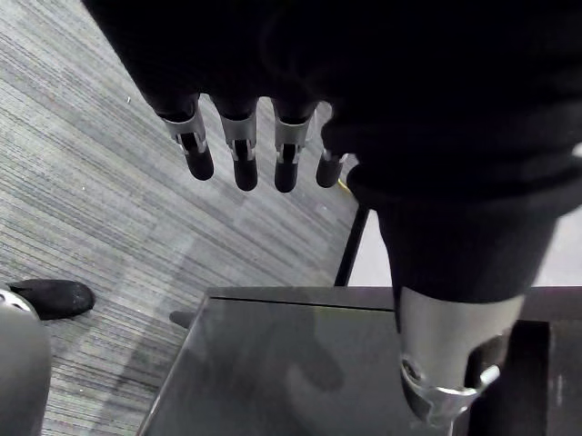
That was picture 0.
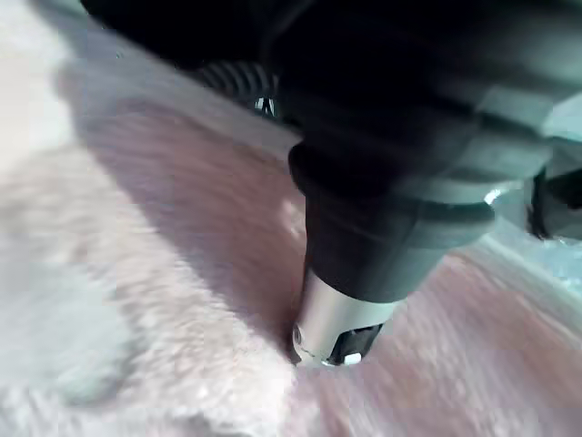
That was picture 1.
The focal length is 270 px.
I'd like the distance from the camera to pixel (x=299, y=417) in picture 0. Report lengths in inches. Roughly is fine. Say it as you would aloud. seven inches
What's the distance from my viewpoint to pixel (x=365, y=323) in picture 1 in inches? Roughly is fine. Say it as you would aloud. three inches
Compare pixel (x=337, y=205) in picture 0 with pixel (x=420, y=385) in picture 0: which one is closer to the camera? pixel (x=420, y=385) in picture 0
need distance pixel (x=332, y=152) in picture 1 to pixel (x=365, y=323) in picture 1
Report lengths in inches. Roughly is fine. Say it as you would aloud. two inches
